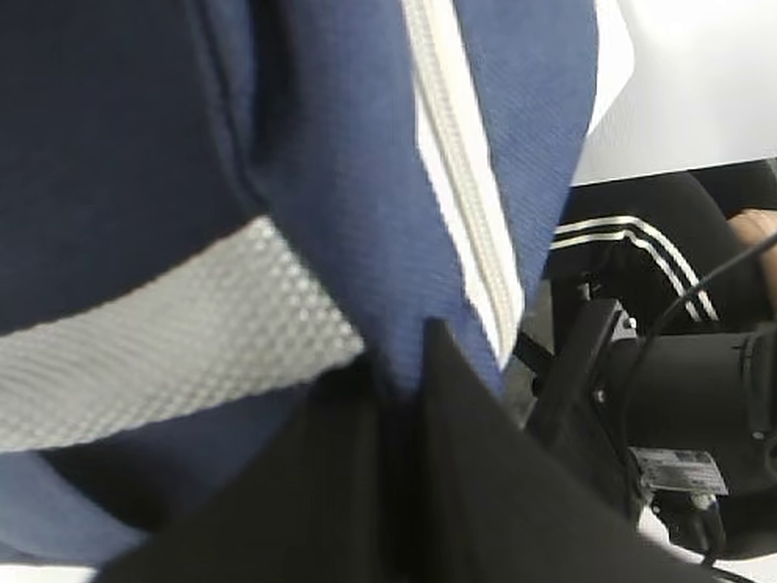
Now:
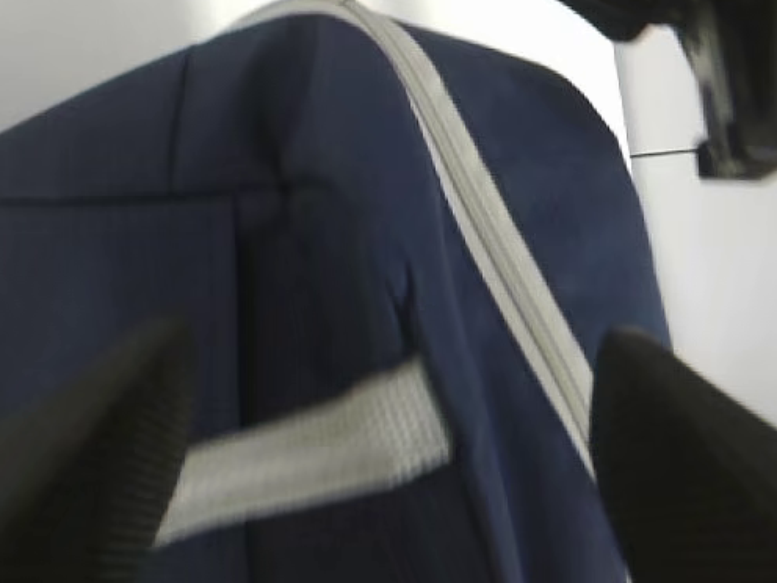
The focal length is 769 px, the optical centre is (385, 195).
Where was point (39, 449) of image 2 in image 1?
on the gripper
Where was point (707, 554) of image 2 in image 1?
on the gripper
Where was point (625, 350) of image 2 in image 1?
on the gripper
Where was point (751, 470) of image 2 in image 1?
on the gripper
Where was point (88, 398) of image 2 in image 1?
on the gripper
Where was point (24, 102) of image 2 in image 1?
out of view
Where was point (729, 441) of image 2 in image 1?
on the gripper
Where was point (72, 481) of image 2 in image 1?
on the gripper
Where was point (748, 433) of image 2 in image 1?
on the gripper
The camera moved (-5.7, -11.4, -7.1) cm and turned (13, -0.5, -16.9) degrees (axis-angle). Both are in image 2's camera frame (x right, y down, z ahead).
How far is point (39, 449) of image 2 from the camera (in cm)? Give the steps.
Match in image 1: it moves with the camera, so can't triangulate
Depth: about 7.9 cm
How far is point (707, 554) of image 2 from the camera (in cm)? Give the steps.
Match in image 1: it moves with the camera, so can't triangulate
Depth: about 8.2 cm
